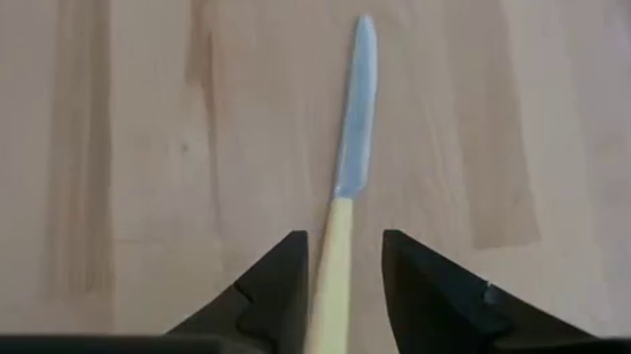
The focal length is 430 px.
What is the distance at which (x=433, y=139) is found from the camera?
25.1 centimetres

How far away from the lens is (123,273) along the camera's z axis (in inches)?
7.44

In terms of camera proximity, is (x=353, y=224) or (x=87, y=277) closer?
(x=87, y=277)

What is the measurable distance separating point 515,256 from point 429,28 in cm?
14.5

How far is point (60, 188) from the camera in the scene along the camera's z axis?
185 millimetres

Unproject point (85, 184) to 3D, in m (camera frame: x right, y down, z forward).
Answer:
(-0.103, 0.003, 0.189)

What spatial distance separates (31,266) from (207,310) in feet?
0.51

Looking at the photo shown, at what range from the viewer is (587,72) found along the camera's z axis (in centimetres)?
30.0

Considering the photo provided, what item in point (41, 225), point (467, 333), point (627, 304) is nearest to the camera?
point (467, 333)

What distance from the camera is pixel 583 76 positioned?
29.9 cm

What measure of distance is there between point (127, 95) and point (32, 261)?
0.274 feet

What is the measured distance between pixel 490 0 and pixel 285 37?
0.474 ft

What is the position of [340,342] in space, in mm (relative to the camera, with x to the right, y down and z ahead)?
(12, 83, 216)

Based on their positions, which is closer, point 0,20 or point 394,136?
point 0,20

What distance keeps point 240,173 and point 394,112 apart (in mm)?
95

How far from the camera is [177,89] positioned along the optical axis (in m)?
0.21

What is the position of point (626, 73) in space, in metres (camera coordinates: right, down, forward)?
(0.222, -0.074, 0.312)

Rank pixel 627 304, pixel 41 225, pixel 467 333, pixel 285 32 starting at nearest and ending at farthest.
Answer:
1. pixel 467 333
2. pixel 41 225
3. pixel 285 32
4. pixel 627 304

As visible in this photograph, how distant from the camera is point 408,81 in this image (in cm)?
25.2

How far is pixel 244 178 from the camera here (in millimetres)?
212

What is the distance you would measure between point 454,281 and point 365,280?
0.15 metres

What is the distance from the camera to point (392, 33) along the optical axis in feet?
0.83

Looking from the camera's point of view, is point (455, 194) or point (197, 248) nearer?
point (197, 248)
